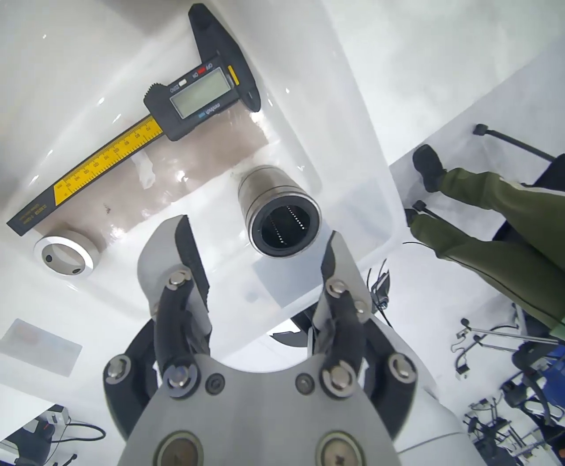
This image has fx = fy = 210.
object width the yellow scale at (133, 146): 1.5 cm
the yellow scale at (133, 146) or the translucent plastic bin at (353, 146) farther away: the translucent plastic bin
